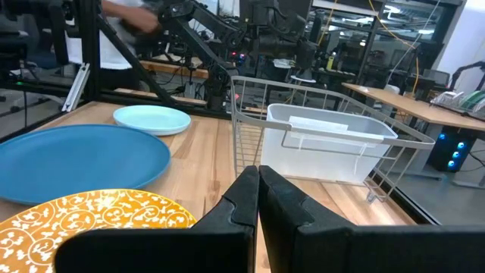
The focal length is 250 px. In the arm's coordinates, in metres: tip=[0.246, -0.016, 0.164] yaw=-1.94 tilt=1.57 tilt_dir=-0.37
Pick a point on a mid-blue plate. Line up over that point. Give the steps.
Mid-blue plate: at (61, 161)
Going straight down, the gripper lands: below the picture
Error right in the picture ≈ -0.279 m
Error up in the picture ≈ 0.258 m
Picture right, in the arm's axes = (cos(yaw), sin(yaw)) = (cos(-1.94), sin(-1.94)) = (-0.361, -0.933)
Picture up, in the arm's axes = (-sin(yaw), cos(yaw)) = (0.933, -0.361)
Move = error right · picture right + error up · picture up = -0.279 · (-0.361, -0.933) + 0.258 · (0.933, -0.361) = (0.341, 0.167) m
Goal = tip + move = (0.246, -0.016) + (0.341, 0.167) = (0.587, 0.151) m
Distance to move = √(0.341² + 0.167²) = 0.380 m
Lined up to begin with (within 0.02 m)? 0.380 ≥ 0.02, so no
